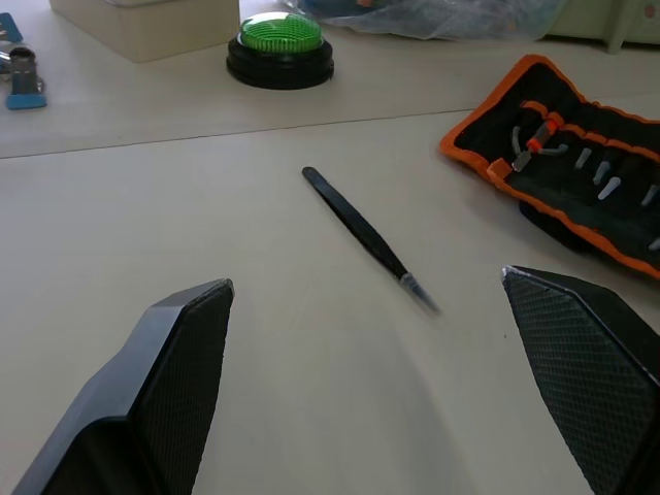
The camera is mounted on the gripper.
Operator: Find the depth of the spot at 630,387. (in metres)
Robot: 0.060
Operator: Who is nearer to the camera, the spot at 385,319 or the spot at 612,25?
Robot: spot at 385,319
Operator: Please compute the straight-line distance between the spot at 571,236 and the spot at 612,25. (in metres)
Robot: 0.348
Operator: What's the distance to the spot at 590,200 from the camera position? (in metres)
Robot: 0.243
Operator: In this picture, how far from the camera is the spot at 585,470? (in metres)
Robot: 0.071
